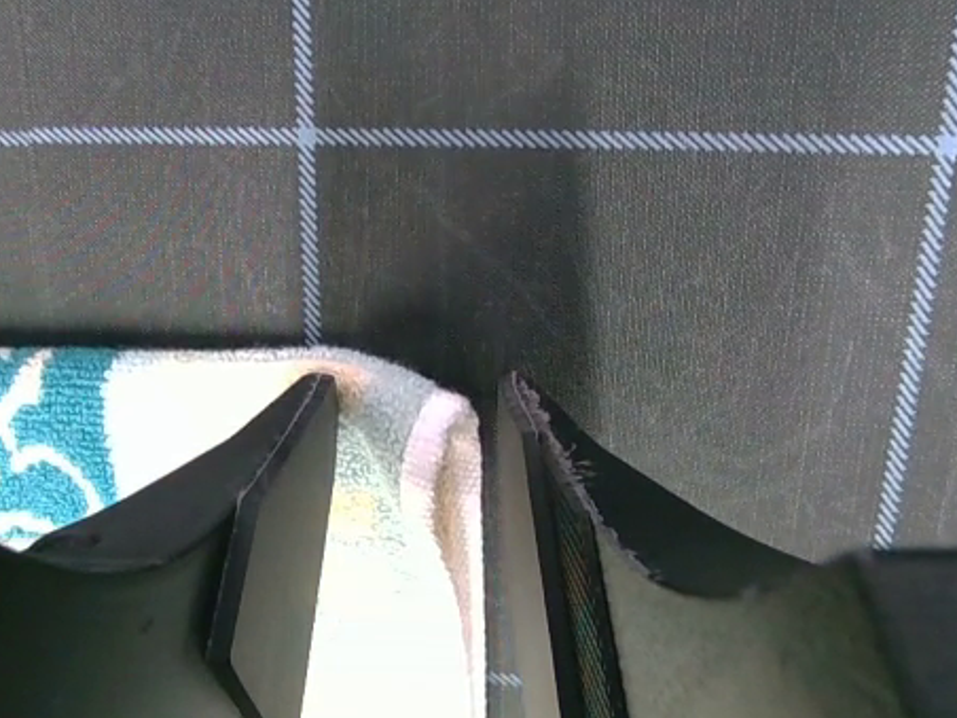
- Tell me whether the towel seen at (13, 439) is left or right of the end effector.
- Left.
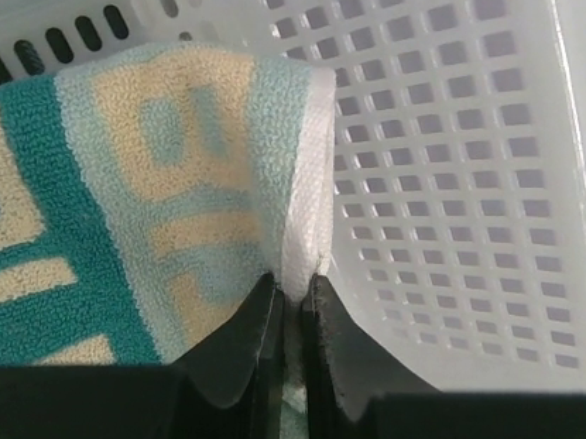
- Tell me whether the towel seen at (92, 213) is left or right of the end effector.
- Left.
